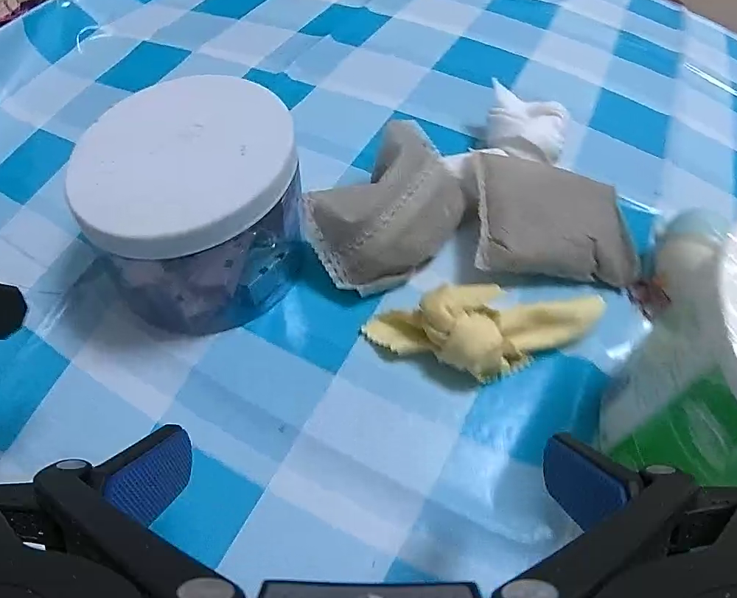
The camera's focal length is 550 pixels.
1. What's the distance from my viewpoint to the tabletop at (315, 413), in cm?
approx. 21.3 cm
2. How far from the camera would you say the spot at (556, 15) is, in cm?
approx. 39.5 cm
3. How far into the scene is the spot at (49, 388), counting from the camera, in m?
approx. 0.214 m
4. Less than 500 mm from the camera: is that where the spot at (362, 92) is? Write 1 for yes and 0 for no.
1
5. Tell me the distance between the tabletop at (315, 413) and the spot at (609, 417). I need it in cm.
approx. 11.6 cm
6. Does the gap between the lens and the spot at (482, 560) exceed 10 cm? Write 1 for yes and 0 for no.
1
